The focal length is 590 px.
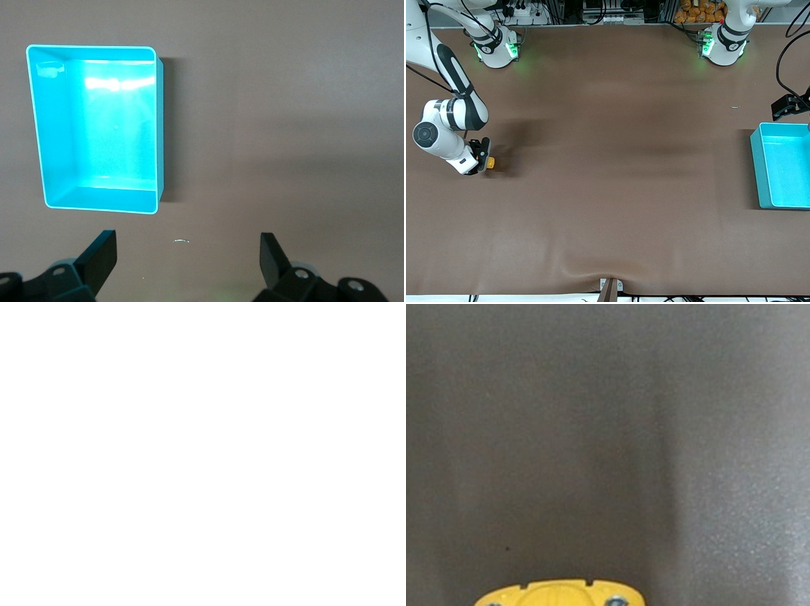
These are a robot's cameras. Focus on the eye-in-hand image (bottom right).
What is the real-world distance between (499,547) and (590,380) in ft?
0.163

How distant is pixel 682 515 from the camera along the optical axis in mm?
151

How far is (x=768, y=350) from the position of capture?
5.85 inches

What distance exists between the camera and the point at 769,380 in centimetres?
14.9

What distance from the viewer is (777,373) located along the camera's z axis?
0.148m

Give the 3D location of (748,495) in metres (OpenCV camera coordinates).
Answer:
(0.036, 0.011, 0.150)

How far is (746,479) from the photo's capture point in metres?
0.150

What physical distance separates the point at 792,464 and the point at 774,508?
12 mm

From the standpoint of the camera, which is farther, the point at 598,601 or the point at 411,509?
the point at 411,509

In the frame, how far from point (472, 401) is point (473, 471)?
0.018 m

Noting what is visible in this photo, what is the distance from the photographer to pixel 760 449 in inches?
5.87

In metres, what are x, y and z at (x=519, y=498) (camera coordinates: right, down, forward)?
(-0.023, 0.012, 0.155)

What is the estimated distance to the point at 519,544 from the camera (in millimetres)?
155

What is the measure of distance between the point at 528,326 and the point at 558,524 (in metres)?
0.051

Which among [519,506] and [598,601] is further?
[519,506]

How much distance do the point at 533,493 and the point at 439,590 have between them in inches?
1.47

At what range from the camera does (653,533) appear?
0.152 meters

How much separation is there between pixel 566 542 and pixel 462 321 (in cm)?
6.2

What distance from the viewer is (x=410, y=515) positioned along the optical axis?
0.515 ft

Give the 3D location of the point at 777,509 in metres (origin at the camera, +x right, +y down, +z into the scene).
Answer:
(0.043, 0.014, 0.149)

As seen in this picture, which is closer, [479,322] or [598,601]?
[598,601]
